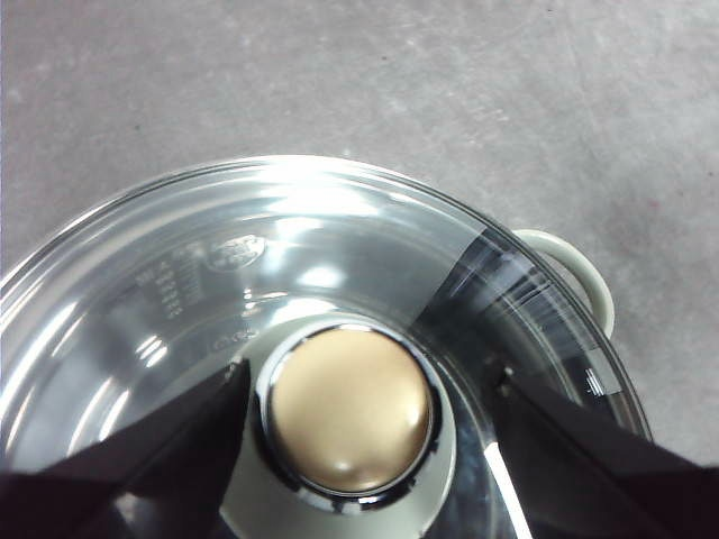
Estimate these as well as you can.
[INFO] the lid at (225,271) depth value: 222 millimeters
[INFO] lateral gap to the lid at (225,271): 62 millimeters left
[INFO] tool tip to the knob at (349,410): 15 millimeters
